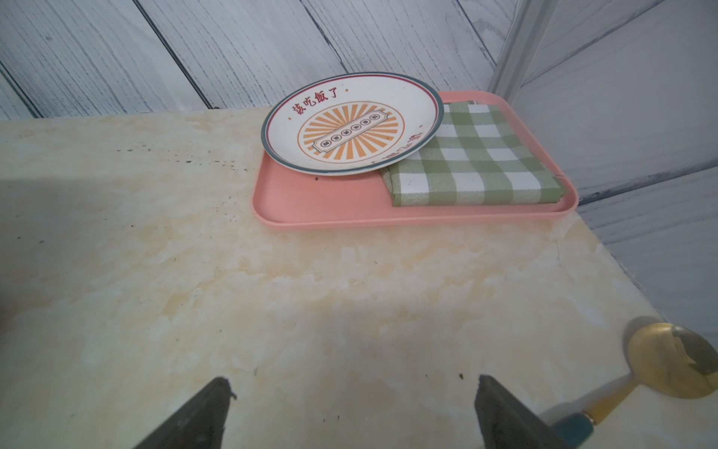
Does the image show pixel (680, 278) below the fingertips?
no
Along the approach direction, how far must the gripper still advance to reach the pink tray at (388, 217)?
5.5 in
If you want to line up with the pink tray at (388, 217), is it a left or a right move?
right
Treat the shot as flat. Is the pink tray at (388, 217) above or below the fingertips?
above
